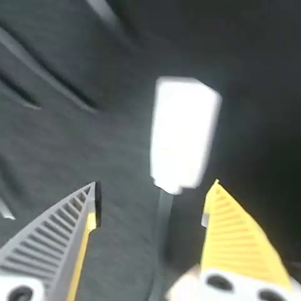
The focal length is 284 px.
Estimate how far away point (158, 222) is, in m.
0.18
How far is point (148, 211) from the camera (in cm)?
18.0
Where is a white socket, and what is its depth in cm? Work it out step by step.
Location: (183, 132)
Edges: (177, 193), (190, 77)
Apparent size = √((190 - 177)² + (193 - 77)²) = 117 px
Actual size ≈ 6.9 cm
Depth = focal length × actual size / apparent size = 284 × 6.9 / 117 = 16.7 cm
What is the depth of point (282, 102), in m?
0.15
